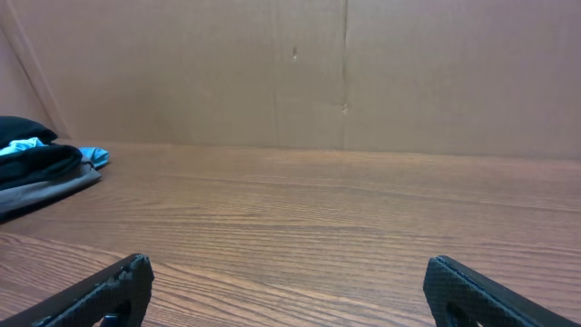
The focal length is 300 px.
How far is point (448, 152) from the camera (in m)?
0.579
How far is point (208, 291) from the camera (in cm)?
32.5
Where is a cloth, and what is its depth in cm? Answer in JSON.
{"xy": [29, 194], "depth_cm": 49.9}
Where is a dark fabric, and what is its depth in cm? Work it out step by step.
Location: (41, 163)
Edges: (35, 147), (42, 180)
Size in pixels = sqrt((42 - 35)**2 + (180 - 147)**2) = 34 px
Physical size ~ 5.9 cm
Depth = focal length * physical size / size in pixels = 300 * 5.9 / 34 = 52.1 cm
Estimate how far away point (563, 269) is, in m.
0.310
